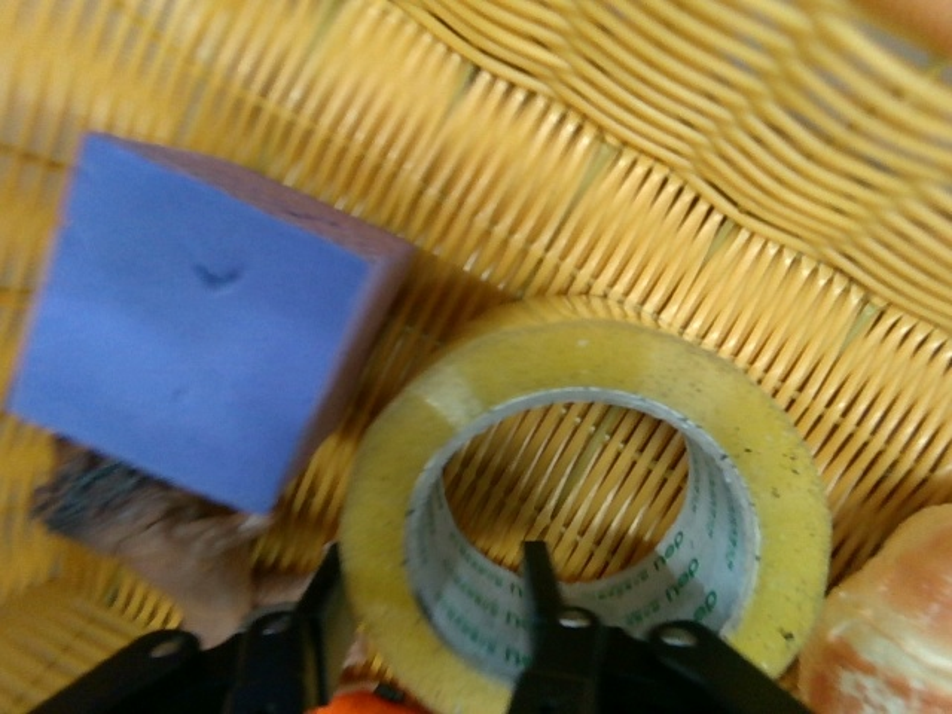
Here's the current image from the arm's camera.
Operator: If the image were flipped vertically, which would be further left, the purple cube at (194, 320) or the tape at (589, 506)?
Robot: the purple cube
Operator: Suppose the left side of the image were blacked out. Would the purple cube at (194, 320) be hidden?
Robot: yes
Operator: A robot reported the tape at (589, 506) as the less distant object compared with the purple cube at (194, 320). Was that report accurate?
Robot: no
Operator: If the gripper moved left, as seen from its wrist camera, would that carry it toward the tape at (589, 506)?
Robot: no
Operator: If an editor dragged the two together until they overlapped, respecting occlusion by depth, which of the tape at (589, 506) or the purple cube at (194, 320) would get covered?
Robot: the tape
